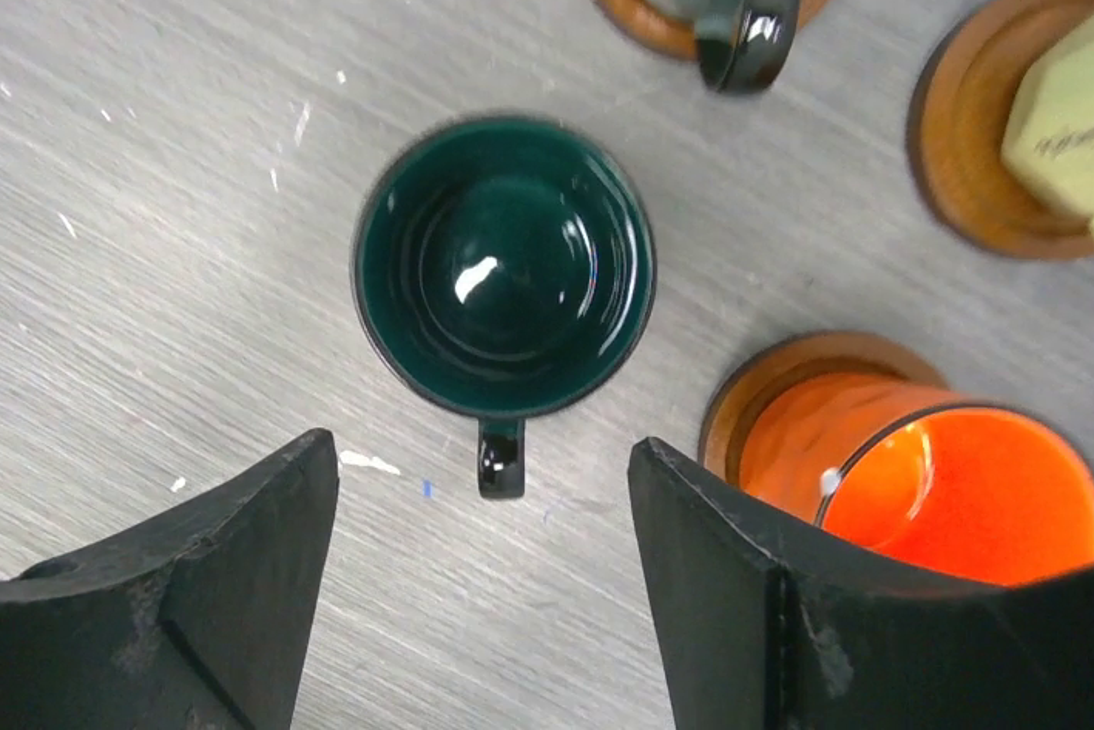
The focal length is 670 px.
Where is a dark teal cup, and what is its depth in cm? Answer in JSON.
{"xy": [491, 355], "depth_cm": 22.4}
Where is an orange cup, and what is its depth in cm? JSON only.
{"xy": [932, 476], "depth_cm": 27.1}
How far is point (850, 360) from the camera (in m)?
0.272
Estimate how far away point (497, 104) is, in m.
0.275
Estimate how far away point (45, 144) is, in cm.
28.6
